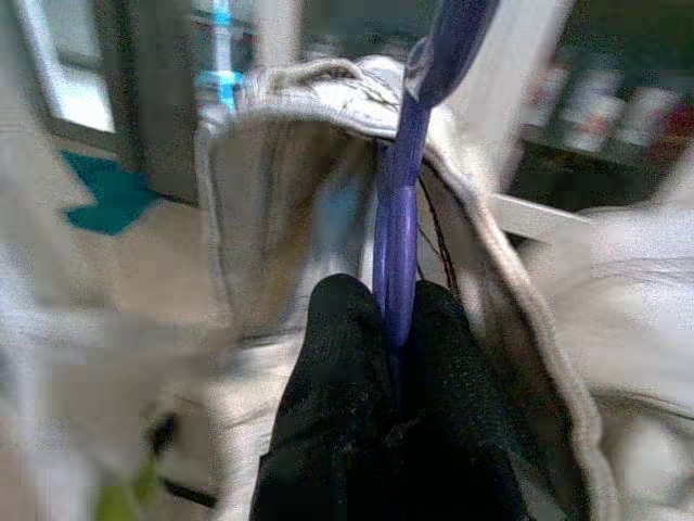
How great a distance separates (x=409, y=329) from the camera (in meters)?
0.075

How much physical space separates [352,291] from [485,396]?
0.098 feet

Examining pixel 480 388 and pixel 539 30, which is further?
pixel 539 30

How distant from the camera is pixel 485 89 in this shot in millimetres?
639

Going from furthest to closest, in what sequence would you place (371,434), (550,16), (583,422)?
(550,16) → (583,422) → (371,434)

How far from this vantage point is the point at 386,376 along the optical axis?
0.210ft

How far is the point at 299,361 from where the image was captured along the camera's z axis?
2.73 inches

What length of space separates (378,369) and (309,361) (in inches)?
0.43

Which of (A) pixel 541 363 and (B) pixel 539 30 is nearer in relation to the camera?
(A) pixel 541 363

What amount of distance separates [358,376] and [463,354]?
0.053ft

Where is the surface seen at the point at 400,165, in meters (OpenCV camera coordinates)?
(0.009, -0.014, 0.069)

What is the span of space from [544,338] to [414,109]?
0.048 metres

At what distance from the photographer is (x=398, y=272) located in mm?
77

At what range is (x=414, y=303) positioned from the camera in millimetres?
76

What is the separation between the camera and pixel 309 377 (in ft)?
0.211

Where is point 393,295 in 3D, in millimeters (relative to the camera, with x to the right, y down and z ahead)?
(8, 7, 77)

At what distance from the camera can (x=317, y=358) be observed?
67mm

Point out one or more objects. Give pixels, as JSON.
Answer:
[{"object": "purple hanger", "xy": [410, 185]}]
